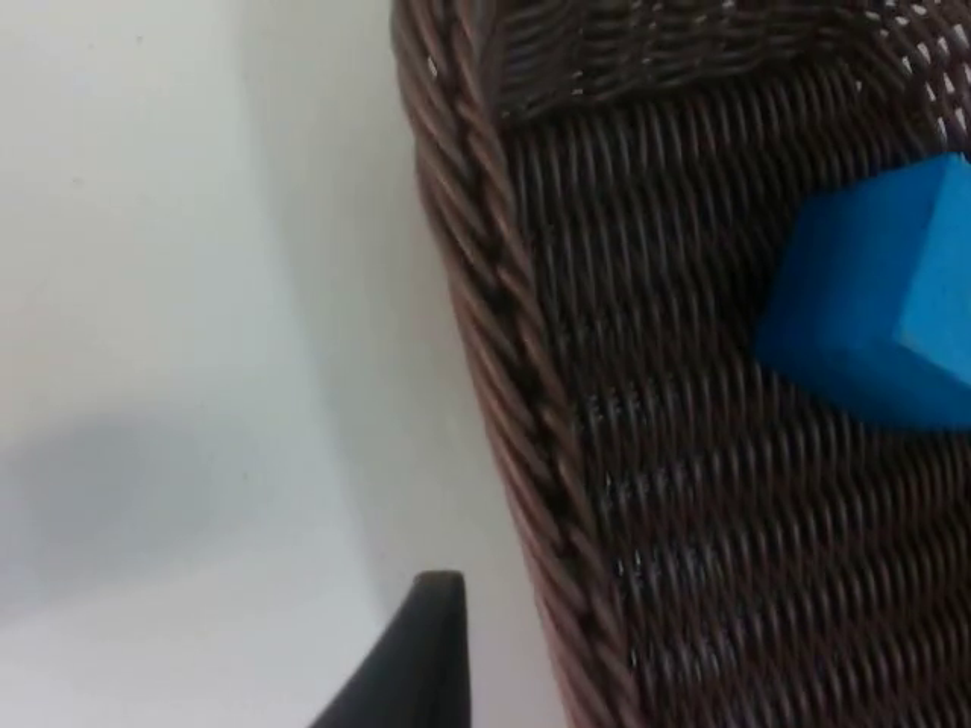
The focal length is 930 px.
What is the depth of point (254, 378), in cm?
22.9
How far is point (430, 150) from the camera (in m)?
0.171
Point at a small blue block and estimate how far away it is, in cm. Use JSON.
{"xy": [865, 325], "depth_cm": 21.3}
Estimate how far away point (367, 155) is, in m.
0.240
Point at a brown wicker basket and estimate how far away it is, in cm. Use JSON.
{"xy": [750, 560], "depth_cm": 25.8}
